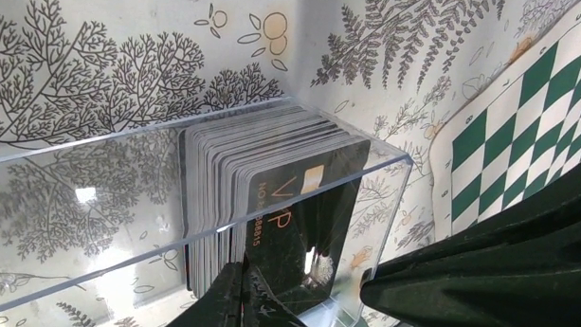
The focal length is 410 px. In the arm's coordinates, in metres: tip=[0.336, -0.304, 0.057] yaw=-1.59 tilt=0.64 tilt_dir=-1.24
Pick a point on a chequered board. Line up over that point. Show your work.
Chequered board: pixel (544, 116)
Going straight down, the gripper lands at: (209, 238)
Gap right in the picture ≈ 0.341 m
Gap up in the picture ≈ -0.037 m (as if seen from straight overhead; perspective puts the point's pixel above the landing spot)
Picture right, in the arm's axes = (cos(yaw), sin(yaw)) = (cos(-1.59), sin(-1.59)) = (-0.019, -1.000)
Picture up, in the arm's axes = (-sin(yaw), cos(yaw)) = (1.000, -0.019)
Move = gap right * picture right + gap up * picture up = 0.341 * (-0.019, -1.000) + (-0.037) * (1.000, -0.019) = (-0.043, -0.340) m
Goal = tip + move = (0.336, -0.304) + (-0.043, -0.340) = (0.293, -0.644) m
Distance to move = sqrt((-0.043)^2 + (-0.340)^2) = 0.343 m
Lined up before moving (within 0.02 m)? 0.343 >= 0.02, so no
